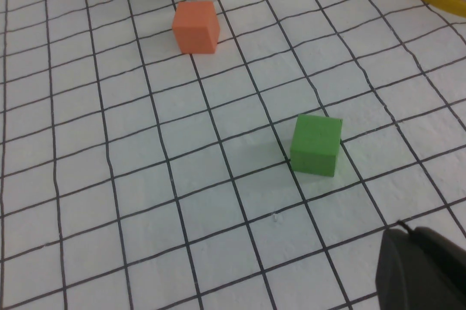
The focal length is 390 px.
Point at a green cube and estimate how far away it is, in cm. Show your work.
Pixel: (317, 144)
Edges: (311, 174), (320, 116)
Apparent size = √((320 − 311)² + (174 − 116)²) = 59 px
Real size ≈ 4.6 cm
Depth = focal length × real size ÷ apparent size = 390 × 4.6 ÷ 59 = 30.4 cm
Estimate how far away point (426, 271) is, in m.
0.09
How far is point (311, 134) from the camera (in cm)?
28.9
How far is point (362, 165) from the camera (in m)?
0.31
